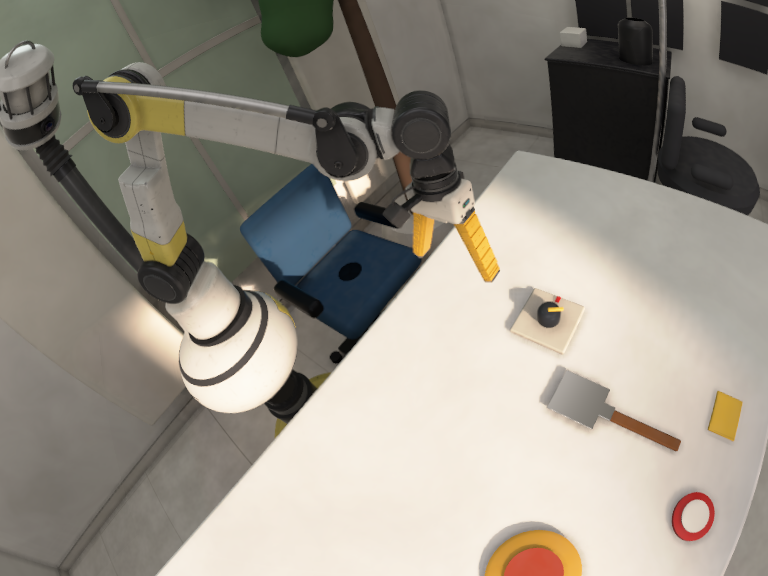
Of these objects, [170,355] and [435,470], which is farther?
[170,355]

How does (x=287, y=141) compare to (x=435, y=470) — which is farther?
(x=435, y=470)

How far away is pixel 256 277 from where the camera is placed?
1.90 metres

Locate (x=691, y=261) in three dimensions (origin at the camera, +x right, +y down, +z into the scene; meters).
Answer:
(0.772, -0.066, 0.685)

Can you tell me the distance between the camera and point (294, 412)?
1030mm

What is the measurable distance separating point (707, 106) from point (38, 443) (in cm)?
417.1

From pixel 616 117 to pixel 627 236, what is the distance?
43.97 inches

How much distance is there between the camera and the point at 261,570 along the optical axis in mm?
551

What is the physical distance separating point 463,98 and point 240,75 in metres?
2.01

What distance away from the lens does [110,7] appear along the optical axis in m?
0.80

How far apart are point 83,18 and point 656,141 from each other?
99.30 inches

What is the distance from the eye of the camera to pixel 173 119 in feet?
1.29

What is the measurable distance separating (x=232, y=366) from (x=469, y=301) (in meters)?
0.56

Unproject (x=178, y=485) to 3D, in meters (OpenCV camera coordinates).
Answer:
(-1.091, 1.049, 1.525)

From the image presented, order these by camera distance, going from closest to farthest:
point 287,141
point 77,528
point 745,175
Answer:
point 287,141, point 745,175, point 77,528

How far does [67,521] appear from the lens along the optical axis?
1.24m

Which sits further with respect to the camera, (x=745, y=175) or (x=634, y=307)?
(x=745, y=175)

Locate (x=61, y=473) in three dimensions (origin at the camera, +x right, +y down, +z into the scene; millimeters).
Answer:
(-1713, 985, 1212)

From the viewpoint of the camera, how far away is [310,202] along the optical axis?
1.34 metres

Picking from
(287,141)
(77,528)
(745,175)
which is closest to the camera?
(287,141)

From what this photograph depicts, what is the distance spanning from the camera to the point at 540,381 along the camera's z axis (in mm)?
658

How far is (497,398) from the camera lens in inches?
26.23

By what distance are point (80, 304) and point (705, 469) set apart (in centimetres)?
193.8
